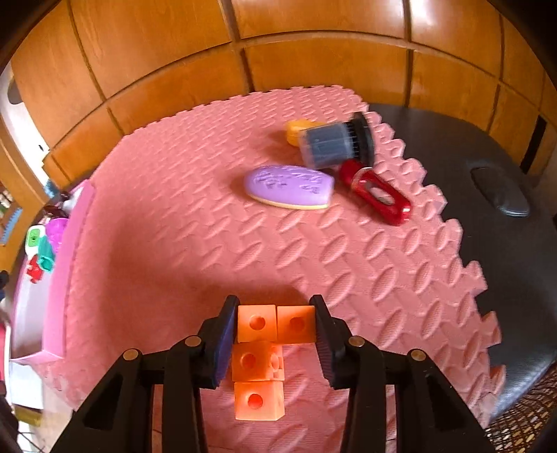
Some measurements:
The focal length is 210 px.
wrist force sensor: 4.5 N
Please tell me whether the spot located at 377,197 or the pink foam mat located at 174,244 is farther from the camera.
pink foam mat
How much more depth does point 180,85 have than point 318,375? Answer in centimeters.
25.9
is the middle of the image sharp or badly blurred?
fairly sharp
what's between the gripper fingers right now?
orange blocks with round holes
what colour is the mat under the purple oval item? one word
pink
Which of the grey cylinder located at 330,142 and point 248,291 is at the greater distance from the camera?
grey cylinder located at 330,142
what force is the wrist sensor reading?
The wrist force sensor reads 4.5 N.
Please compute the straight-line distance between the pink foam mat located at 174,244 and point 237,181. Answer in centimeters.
8.9
